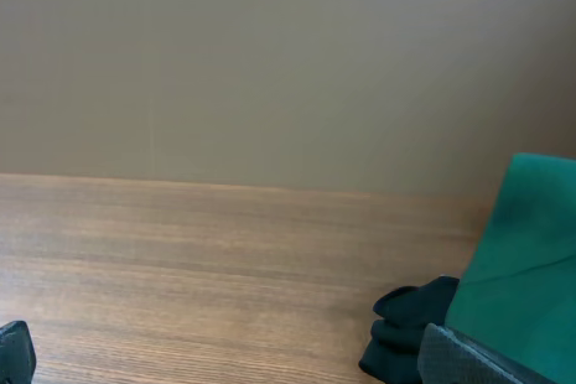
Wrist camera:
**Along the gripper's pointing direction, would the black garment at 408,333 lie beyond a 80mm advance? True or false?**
True.

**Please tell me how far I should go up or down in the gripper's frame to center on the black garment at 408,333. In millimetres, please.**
144 down

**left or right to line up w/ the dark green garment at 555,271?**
right

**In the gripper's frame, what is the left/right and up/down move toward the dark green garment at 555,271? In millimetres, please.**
160 to the right, then 47 down

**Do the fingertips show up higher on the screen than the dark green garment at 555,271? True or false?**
False.

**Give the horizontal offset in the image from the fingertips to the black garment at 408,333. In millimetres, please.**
126 to the right

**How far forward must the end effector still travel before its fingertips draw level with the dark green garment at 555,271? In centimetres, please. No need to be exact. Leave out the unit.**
10

